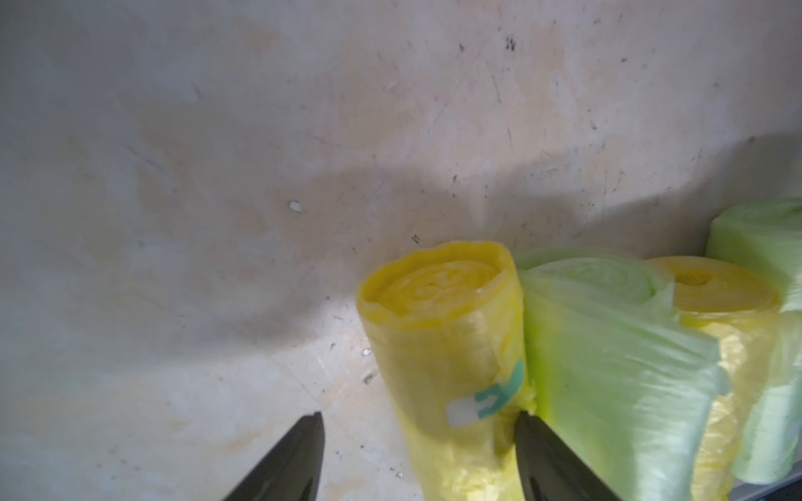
Please report the distance between the fingertips and the green roll seen at (x=608, y=347).
approx. 6.4 centimeters
